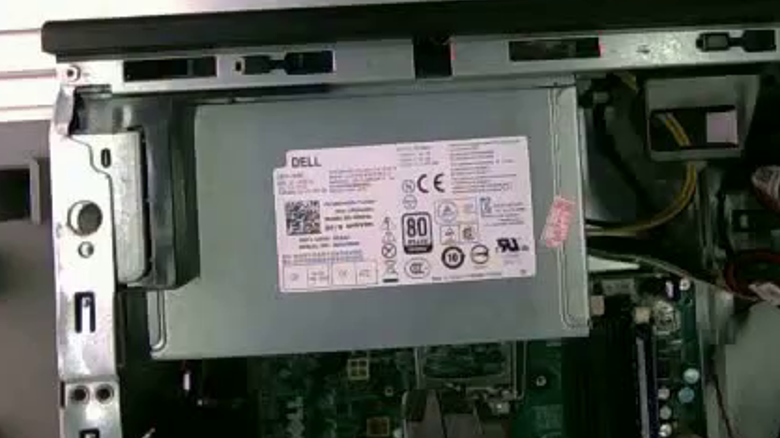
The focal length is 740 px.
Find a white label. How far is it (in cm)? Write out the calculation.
Position in the image: (416, 212)
Edges: (277, 223), (531, 205)
Apparent span = √((531 − 277)² + (223 − 205)²) = 255 px
True span ≈ 7.7 cm
Depth = focal length × true span / apparent span = 740 × 7.7 / 255 = 22.3 cm
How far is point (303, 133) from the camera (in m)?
0.223
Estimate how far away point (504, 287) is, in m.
0.223
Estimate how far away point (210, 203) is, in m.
0.222
